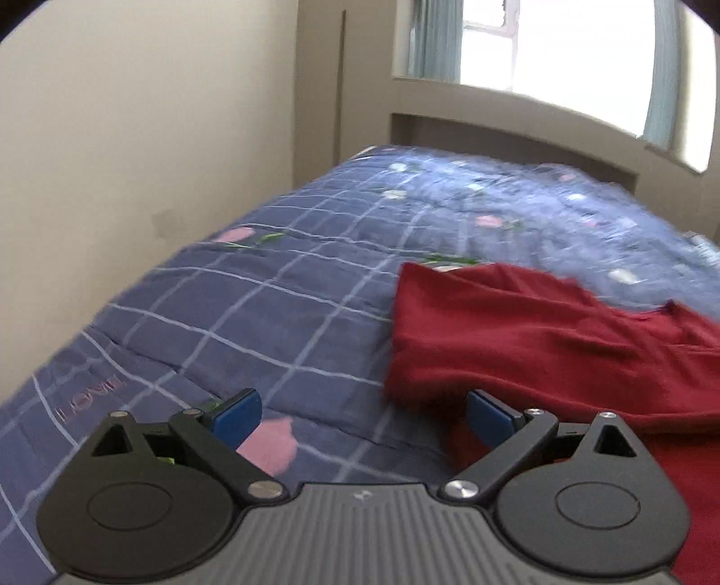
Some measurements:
The distance from the camera to the spot at pixel column 388, row 111 comes out to 1.5 m.
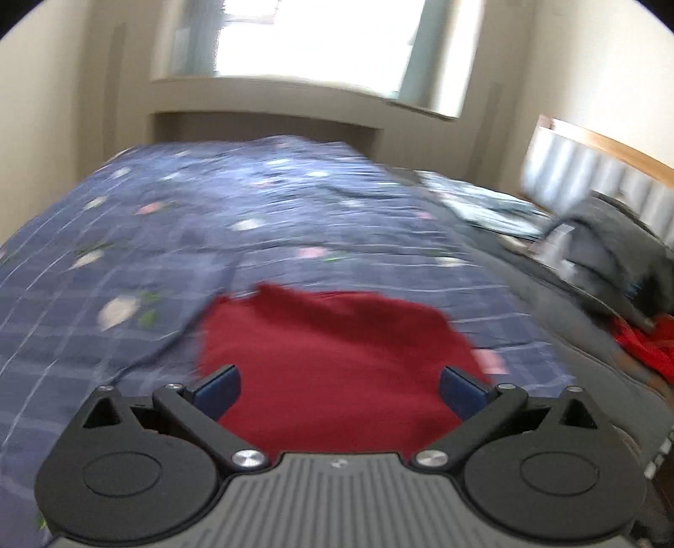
The distance from the camera to the spot at pixel column 495, row 116 comes out to 1.7 m.
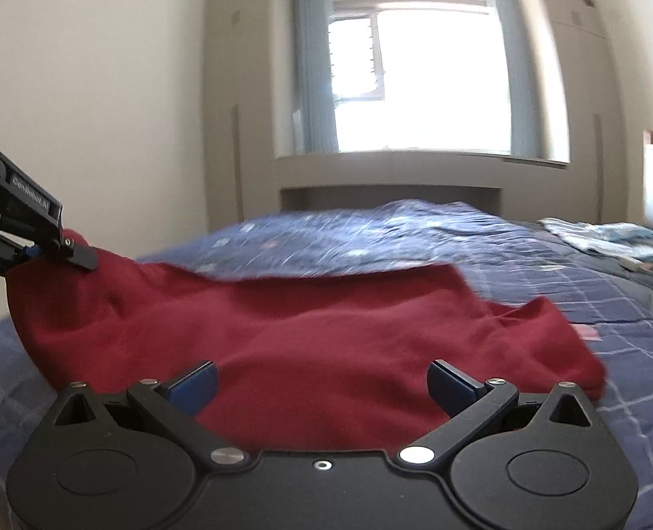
The distance from the camera to the spot at pixel column 111, row 148 comes out to 1.3 m.
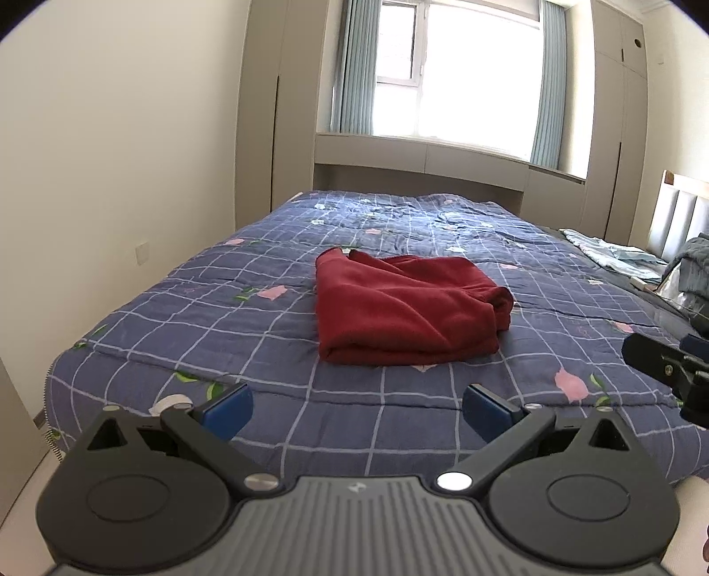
The distance from the camera to the spot at pixel column 245, row 69 comes out to 1.7 m.
